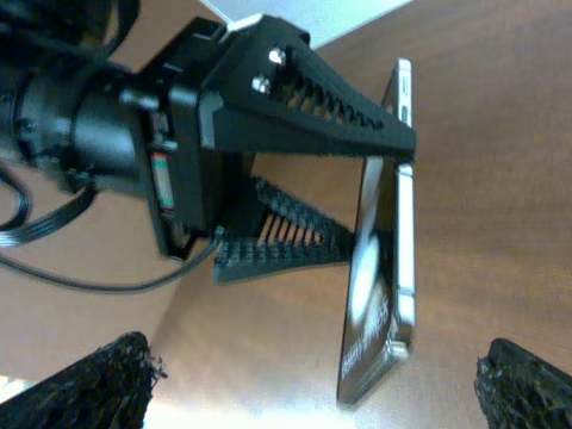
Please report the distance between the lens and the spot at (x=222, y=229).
about 8.3 inches
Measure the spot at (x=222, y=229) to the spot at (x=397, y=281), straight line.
about 4.7 inches
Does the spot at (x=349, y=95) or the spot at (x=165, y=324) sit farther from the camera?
the spot at (x=165, y=324)
